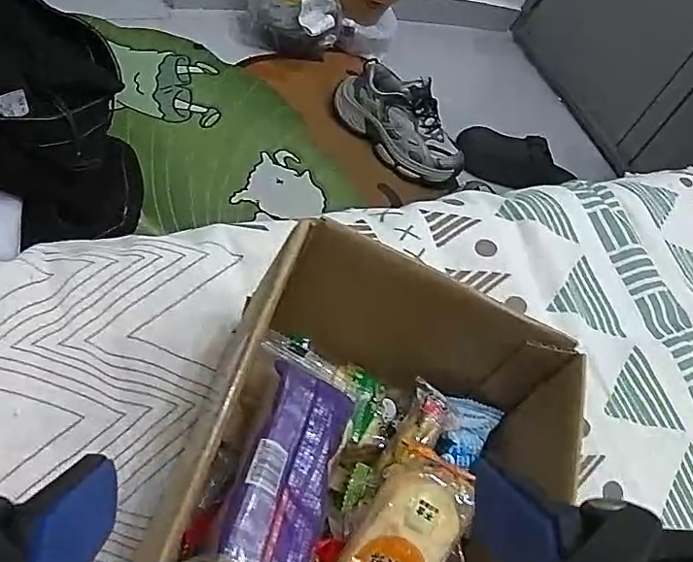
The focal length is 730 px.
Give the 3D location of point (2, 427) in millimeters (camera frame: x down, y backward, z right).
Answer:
(66, -292, -153)

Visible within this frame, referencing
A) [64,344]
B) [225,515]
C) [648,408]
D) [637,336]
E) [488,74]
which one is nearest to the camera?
[225,515]

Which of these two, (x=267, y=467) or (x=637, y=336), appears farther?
(x=637, y=336)

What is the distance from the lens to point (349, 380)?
36.0 centimetres

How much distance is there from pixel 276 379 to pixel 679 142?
1.393 meters

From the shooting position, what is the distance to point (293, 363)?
331mm

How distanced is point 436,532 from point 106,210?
711 millimetres

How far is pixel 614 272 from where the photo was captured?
21.37 inches

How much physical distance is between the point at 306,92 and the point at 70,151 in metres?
0.554

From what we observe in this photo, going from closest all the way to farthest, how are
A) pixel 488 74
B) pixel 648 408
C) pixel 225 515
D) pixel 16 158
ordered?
pixel 225 515, pixel 648 408, pixel 16 158, pixel 488 74

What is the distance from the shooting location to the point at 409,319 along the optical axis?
0.353 metres

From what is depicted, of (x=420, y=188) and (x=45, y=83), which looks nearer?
(x=45, y=83)

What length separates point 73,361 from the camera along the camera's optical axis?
326 millimetres

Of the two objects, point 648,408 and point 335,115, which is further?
point 335,115

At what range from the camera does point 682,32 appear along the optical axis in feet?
4.519

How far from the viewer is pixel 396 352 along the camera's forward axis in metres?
0.370

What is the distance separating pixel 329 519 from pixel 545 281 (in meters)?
0.269

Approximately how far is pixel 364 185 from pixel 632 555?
110.6 cm

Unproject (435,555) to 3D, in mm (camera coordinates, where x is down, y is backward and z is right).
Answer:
(112, -280, 38)

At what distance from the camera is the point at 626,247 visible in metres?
0.561

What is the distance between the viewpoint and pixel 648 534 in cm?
9.0

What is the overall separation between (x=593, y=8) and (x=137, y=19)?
1.043m

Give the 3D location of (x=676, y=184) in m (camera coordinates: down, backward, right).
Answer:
(-0.096, -0.662, 0.329)
